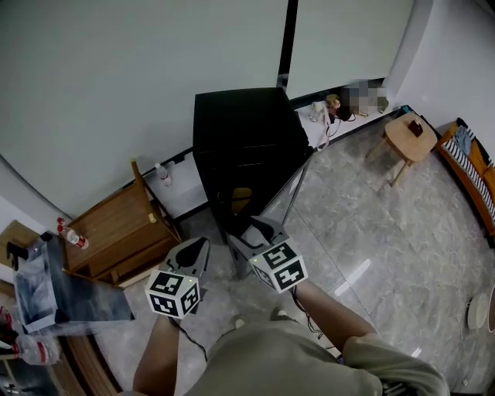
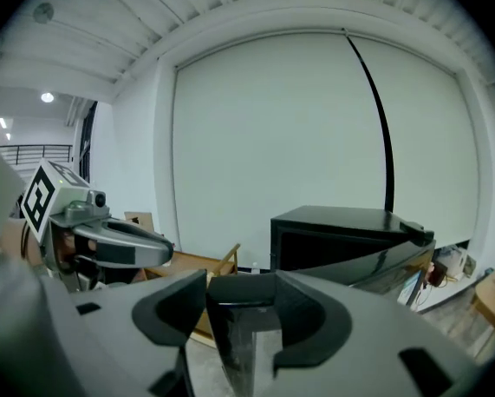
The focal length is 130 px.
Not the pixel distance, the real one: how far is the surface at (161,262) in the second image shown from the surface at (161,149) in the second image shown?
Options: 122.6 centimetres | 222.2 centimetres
122.6 centimetres
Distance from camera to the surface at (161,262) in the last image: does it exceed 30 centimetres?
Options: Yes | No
No
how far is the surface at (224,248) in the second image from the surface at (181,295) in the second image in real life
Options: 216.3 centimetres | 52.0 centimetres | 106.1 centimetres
106.1 centimetres
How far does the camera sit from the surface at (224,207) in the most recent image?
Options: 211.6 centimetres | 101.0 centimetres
101.0 centimetres
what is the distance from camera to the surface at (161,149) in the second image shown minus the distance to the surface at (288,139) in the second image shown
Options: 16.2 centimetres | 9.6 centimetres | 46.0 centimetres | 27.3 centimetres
16.2 centimetres
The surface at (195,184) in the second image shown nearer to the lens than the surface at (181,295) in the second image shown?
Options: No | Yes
No
